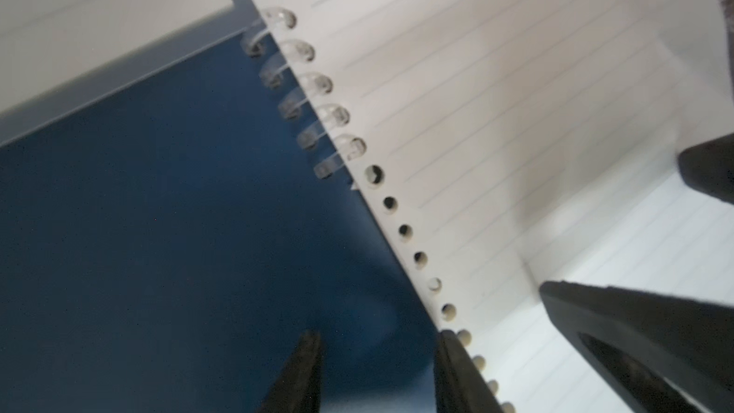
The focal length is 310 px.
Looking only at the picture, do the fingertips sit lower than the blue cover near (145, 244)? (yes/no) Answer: Yes.
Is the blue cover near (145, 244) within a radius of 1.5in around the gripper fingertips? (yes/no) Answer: No.
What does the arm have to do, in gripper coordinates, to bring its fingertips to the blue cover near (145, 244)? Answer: The fingertips will meet the blue cover near (145, 244) after a gripper-frame move of 2.5in left, 1.3in up and 0.2in forward.
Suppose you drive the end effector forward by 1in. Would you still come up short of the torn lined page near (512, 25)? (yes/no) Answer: Yes.
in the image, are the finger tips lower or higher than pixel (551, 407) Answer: The finger tips are higher in the image.
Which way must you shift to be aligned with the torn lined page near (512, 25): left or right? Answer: Right for the torn lined page near (512, 25).
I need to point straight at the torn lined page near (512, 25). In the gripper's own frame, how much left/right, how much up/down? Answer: It's 1.8in right and 3.2in up in the gripper's frame.
